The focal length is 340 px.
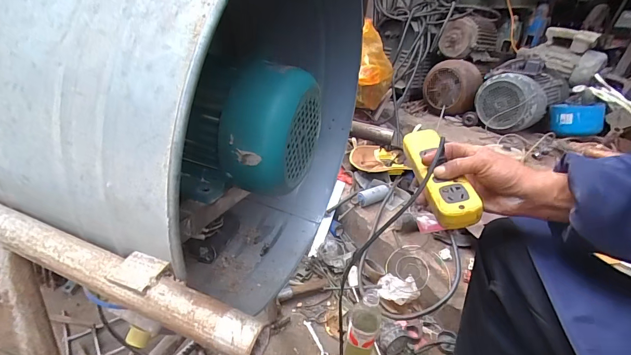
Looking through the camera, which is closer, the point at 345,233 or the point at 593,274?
the point at 593,274

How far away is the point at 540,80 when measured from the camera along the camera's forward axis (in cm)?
140.9

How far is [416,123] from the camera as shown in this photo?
1.61 metres

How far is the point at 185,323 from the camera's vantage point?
0.20 metres

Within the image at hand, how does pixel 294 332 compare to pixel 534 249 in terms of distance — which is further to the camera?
pixel 294 332

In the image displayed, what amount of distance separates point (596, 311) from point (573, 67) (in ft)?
5.24

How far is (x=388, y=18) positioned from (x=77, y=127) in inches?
72.89

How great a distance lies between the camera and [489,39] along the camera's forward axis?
1662mm

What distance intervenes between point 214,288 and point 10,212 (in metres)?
0.21

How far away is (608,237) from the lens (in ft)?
1.25

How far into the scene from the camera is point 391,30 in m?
1.78

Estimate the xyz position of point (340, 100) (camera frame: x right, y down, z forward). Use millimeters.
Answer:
(38, -118, 527)

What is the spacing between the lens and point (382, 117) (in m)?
1.60

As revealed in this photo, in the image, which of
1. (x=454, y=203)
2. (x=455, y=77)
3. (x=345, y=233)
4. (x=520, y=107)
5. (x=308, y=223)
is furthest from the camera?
(x=455, y=77)

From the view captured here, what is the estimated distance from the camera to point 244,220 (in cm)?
52.5

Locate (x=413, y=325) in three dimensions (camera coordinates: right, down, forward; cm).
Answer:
(25.7, 38.8, 90.3)

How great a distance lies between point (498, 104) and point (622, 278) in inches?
46.04

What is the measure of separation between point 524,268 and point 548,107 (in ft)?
4.29

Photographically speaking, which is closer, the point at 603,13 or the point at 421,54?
the point at 421,54

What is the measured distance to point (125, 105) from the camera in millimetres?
193

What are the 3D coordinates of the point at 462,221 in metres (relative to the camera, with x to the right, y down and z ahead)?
(0.187, 0.056, 0.436)

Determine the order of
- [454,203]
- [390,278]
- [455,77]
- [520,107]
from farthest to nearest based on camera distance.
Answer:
1. [455,77]
2. [520,107]
3. [390,278]
4. [454,203]

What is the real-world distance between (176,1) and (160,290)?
6.60 inches
